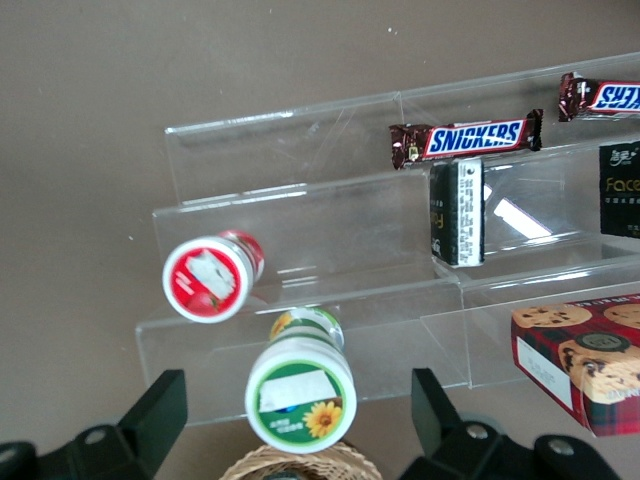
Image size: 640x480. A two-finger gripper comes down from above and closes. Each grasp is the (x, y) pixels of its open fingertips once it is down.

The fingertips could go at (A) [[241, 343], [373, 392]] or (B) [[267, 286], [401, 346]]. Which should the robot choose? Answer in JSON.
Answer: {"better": "A", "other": "slips"}

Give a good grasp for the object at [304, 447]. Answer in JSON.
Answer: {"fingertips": [[237, 364], [373, 387]]}

